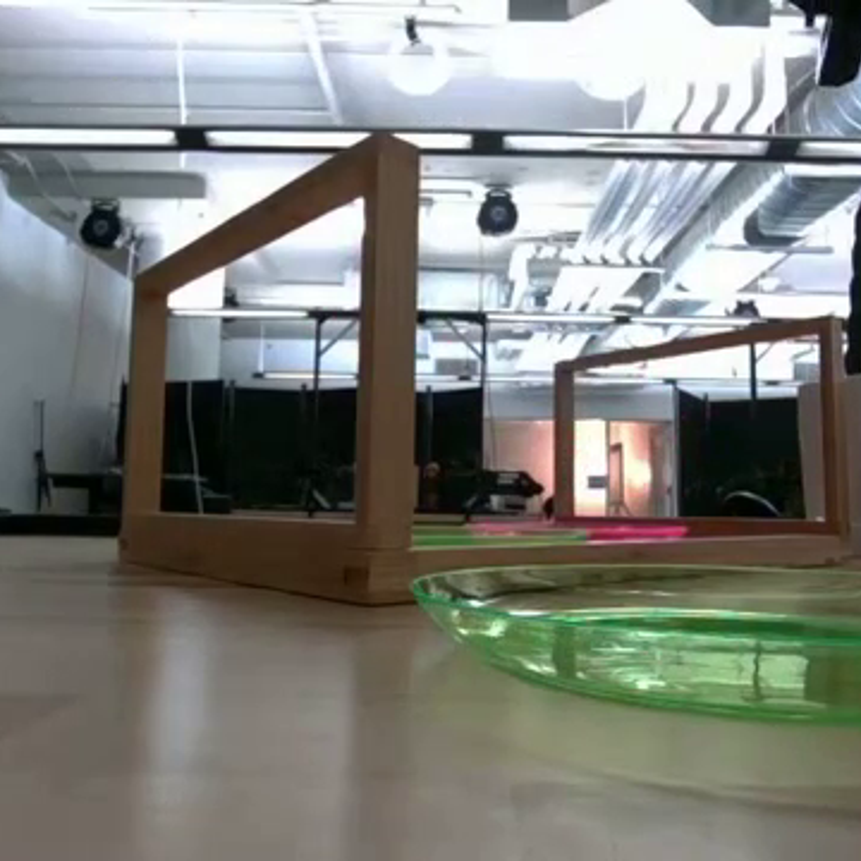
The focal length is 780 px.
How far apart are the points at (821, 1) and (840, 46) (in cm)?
2.7
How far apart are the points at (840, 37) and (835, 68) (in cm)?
1.7
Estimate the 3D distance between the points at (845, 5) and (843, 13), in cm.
0.4
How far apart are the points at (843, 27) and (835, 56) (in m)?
0.015
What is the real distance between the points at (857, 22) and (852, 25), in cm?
0.2
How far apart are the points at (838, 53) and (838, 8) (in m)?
0.026
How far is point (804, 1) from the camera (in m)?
0.412
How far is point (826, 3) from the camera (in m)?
0.421
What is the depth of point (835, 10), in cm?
42.7
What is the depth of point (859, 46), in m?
0.420
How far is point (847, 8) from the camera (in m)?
0.428
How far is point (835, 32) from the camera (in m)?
0.416
